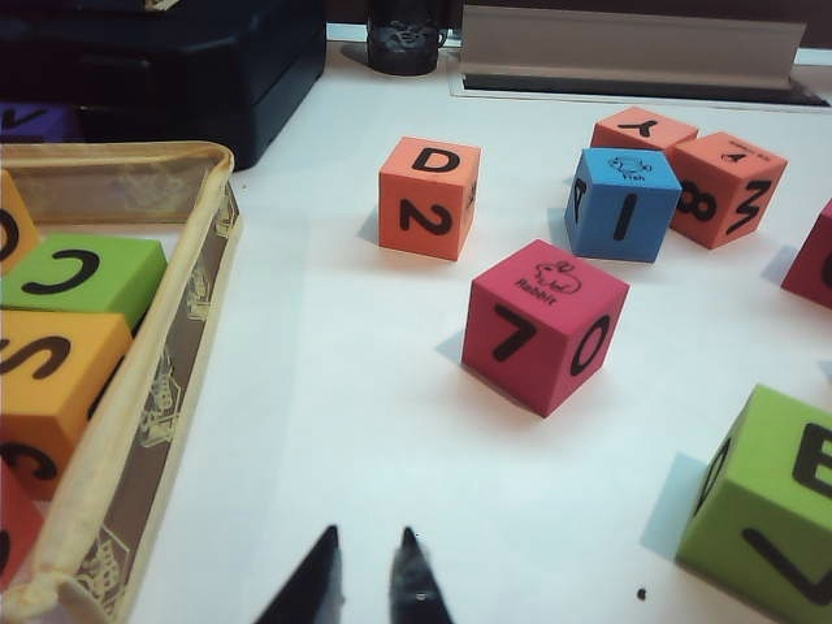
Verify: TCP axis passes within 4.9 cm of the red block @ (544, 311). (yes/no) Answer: no
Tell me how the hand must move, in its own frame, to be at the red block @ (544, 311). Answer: 5.6 cm right, 3.8 cm down, 15.0 cm forward
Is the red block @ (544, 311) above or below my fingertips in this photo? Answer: above
